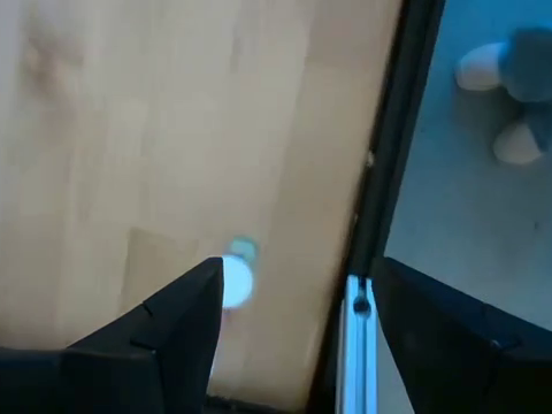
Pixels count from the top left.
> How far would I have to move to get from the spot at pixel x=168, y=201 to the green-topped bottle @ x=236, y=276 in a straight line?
~8.5cm
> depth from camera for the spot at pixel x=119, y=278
~25.9cm
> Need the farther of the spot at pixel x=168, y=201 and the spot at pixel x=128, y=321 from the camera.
the spot at pixel x=168, y=201
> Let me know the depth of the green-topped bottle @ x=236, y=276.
~19.8cm
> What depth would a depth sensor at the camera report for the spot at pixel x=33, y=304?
~26.2cm
